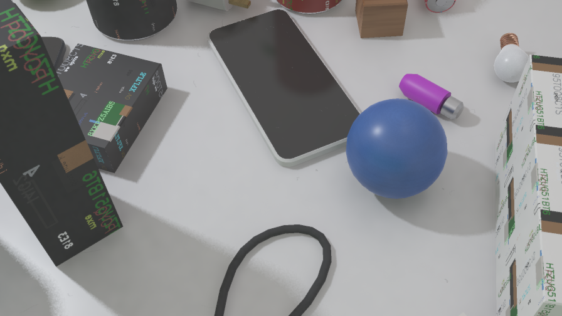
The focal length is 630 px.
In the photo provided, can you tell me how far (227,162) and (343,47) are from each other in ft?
0.490

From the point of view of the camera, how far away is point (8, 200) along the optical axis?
17.55 inches

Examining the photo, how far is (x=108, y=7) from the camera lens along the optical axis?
0.510m

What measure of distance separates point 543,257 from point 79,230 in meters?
0.273

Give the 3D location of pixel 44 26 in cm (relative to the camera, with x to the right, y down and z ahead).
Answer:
(-20.7, -11.5, 55.6)

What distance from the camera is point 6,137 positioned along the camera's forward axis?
0.319 meters

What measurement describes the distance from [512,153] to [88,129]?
0.943ft

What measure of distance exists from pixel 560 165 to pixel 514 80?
16.3cm

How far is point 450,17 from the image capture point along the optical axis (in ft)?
1.806

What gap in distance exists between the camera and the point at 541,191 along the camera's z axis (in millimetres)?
333

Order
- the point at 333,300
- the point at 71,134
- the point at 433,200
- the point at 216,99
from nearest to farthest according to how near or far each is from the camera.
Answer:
1. the point at 71,134
2. the point at 333,300
3. the point at 433,200
4. the point at 216,99

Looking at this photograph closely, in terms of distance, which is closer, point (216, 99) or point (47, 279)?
point (47, 279)

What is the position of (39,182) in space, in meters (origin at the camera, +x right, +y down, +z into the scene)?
(-0.135, 0.014, 0.354)

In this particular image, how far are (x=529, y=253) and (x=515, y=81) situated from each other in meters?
0.202

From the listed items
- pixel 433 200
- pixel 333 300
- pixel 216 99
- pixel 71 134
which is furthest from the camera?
pixel 216 99

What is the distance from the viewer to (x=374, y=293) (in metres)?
0.397

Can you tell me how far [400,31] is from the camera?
0.532 metres

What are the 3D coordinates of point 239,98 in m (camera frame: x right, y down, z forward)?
(-0.032, -0.047, 0.495)

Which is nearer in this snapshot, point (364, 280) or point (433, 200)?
point (364, 280)

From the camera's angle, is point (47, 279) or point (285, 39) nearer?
point (47, 279)

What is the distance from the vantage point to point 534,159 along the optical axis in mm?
350

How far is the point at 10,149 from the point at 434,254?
263mm

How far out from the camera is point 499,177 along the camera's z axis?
17.03 inches
